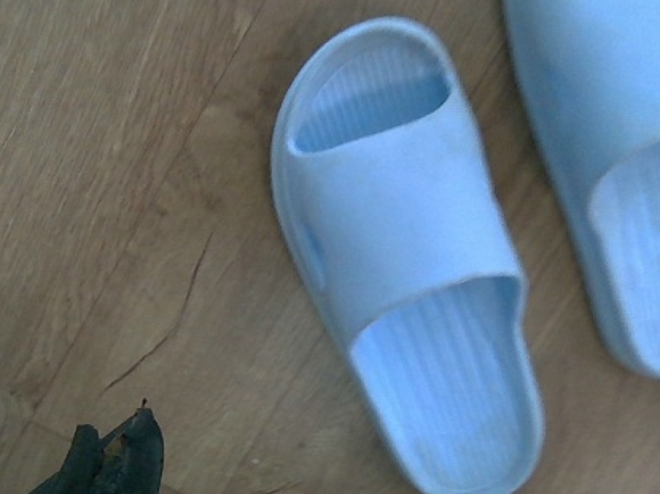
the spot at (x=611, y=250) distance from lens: 294 mm
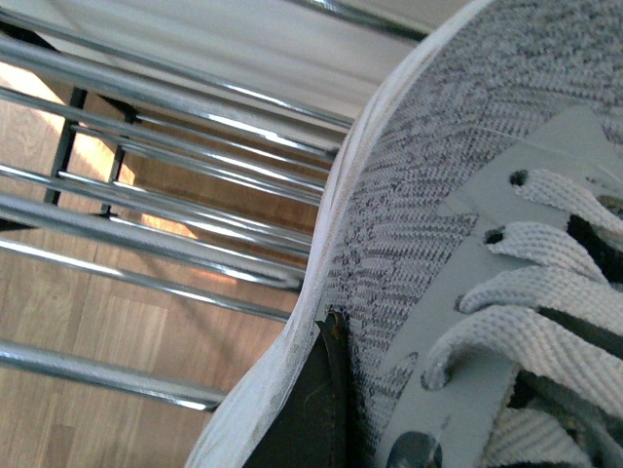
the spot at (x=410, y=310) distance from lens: 71 mm
